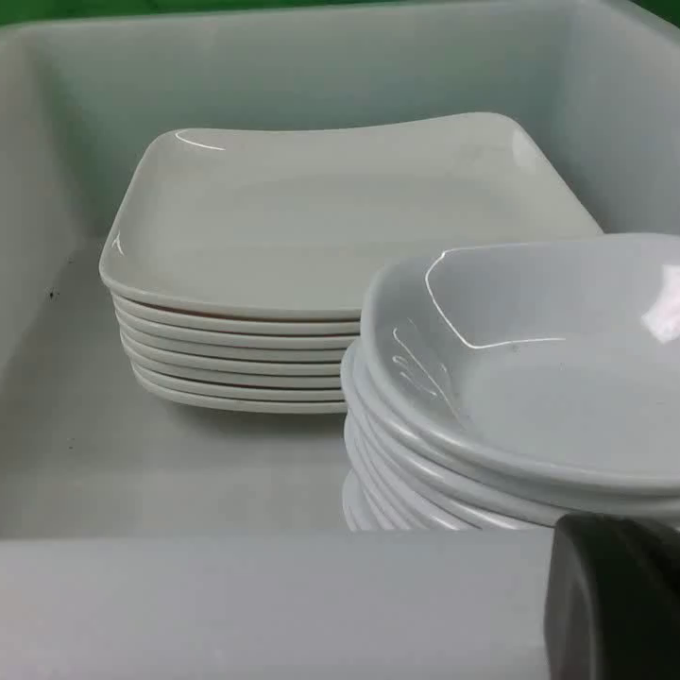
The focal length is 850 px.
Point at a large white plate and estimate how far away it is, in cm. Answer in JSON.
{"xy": [266, 215], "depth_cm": 45.1}
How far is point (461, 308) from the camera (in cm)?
26.1
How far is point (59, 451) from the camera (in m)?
0.397
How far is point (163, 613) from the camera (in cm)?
12.7
